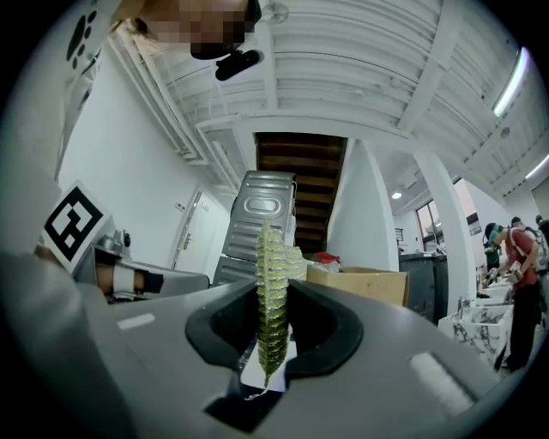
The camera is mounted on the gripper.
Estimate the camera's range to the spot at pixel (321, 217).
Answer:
Approx. 2149mm
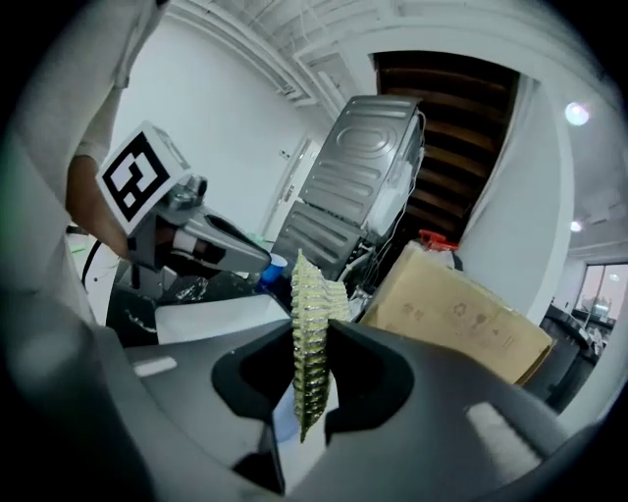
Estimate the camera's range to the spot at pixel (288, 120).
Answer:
Approx. 1836mm
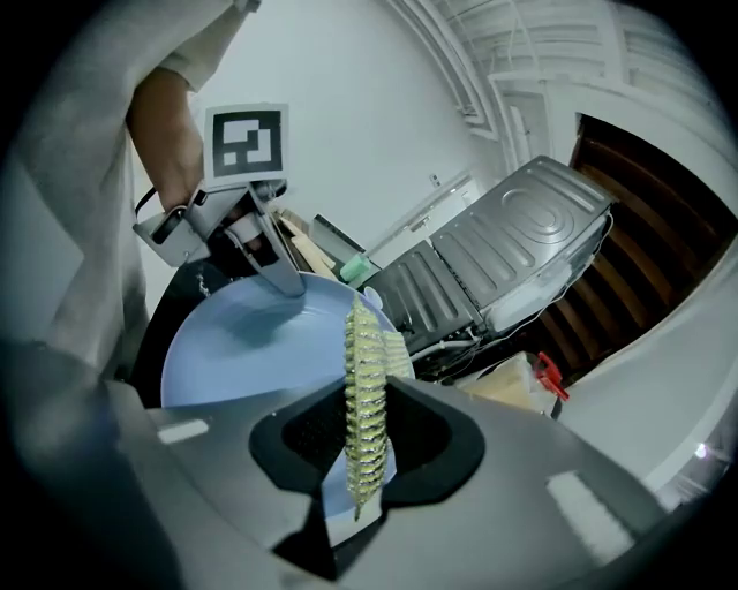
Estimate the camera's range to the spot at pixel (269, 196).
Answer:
Approx. 126mm
